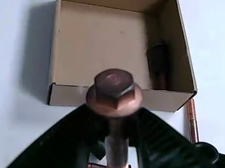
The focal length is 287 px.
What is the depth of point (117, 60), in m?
0.362
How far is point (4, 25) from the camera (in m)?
0.344
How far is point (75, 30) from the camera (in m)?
0.367
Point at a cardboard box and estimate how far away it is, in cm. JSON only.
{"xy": [97, 37], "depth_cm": 37.0}
